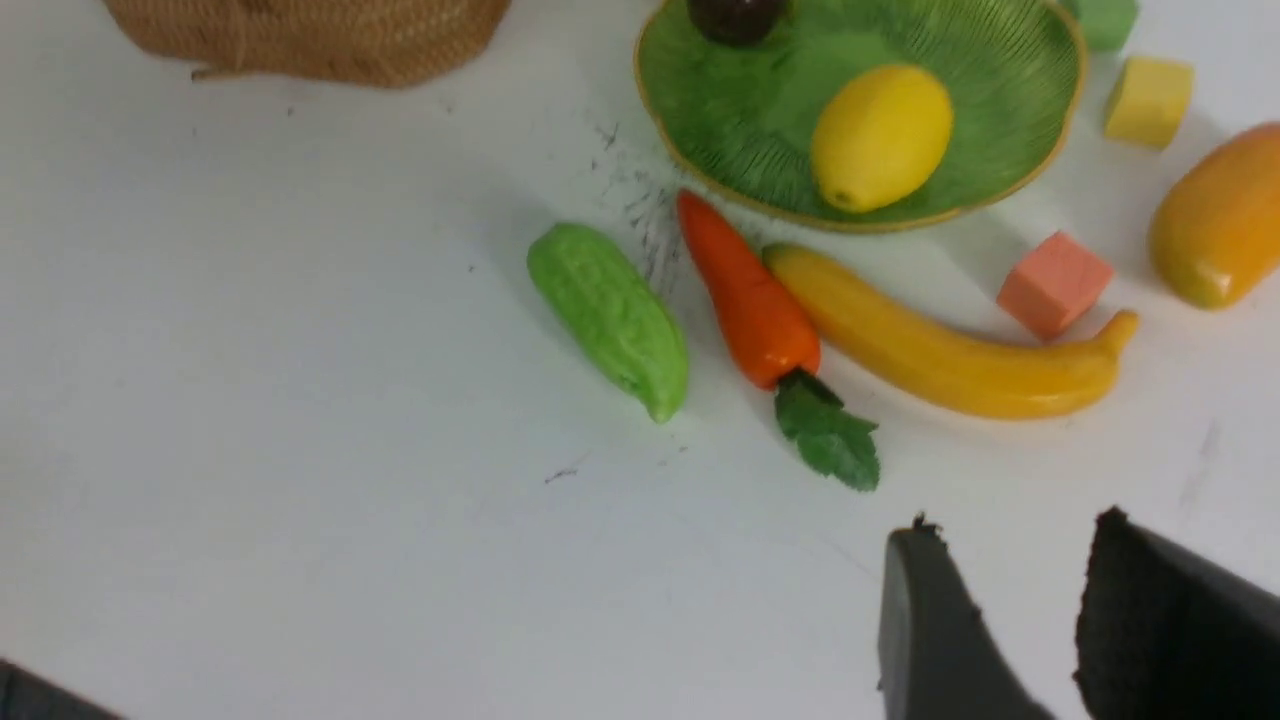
- To pick up the lemon, how wide is it across?
(A) 41.8 centimetres
(B) 13.5 centimetres
(C) 7.7 centimetres
(D) 23.7 centimetres
- C
- Please tell me the depth of the lemon as seen from the camera.
(A) 45.5 centimetres
(B) 22.9 centimetres
- A
- How far off is the dark purple fruit seen at (731, 31) from the lemon seen at (882, 136)?
(A) 9.2 centimetres
(B) 6.3 centimetres
(C) 4.3 centimetres
(D) 13.6 centimetres
- D
